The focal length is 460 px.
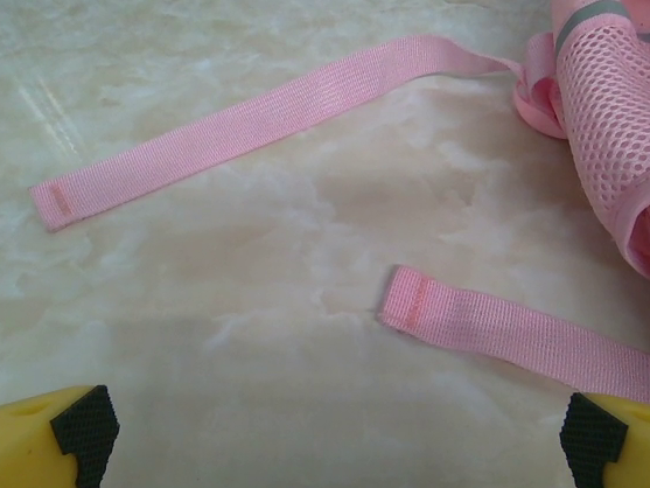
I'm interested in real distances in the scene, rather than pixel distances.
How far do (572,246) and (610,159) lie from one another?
4.6 cm

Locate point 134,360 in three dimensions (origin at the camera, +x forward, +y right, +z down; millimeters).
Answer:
(162, -67, 41)

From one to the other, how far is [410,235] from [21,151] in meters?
0.20

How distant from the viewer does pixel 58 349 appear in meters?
0.17

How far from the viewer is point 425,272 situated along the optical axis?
178mm

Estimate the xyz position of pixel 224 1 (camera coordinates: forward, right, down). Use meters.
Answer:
(0.317, -0.069, -0.167)

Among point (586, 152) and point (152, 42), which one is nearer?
point (586, 152)

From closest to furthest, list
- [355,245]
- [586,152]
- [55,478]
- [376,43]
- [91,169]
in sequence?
[55,478] → [586,152] → [355,245] → [91,169] → [376,43]

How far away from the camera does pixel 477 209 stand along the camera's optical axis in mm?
196

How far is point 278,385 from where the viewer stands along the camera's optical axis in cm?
15.4

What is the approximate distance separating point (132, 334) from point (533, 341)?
145mm

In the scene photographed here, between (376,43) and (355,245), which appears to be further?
(376,43)

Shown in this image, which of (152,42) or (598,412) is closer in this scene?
(598,412)

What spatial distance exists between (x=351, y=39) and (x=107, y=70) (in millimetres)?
148

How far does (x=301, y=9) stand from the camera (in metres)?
0.30

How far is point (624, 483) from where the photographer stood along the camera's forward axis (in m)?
0.07

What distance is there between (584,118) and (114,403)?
0.622 ft

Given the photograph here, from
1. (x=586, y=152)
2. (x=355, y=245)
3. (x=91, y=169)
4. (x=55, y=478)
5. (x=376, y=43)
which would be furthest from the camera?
(x=376, y=43)

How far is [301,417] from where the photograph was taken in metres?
0.15

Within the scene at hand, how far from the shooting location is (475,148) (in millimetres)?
219

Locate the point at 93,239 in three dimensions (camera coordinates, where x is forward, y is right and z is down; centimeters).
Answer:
(19.6, -9.8, -0.2)

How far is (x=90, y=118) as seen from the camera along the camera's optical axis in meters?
0.25
